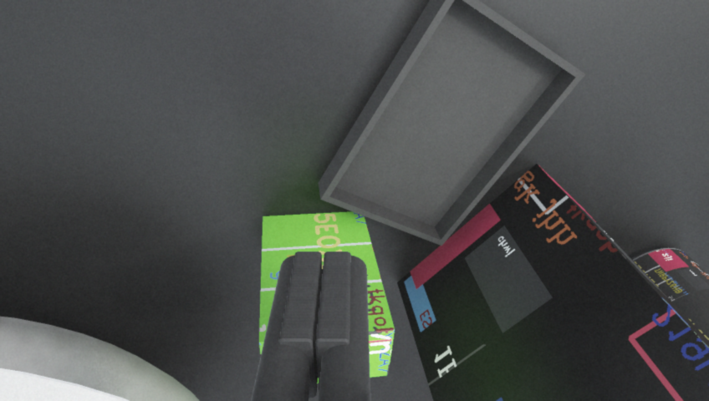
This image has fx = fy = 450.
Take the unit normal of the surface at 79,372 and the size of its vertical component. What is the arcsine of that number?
Approx. 9°.
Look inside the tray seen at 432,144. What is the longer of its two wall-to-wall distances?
Approx. 9 cm.
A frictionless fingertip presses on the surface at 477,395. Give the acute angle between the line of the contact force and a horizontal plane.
Approx. 0°.
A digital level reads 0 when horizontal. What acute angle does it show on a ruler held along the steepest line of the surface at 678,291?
Approx. 90°.
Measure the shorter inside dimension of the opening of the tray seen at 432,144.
Approx. 6 cm.
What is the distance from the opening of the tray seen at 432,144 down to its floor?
Approx. 1 cm.
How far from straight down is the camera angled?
Approx. 36°.
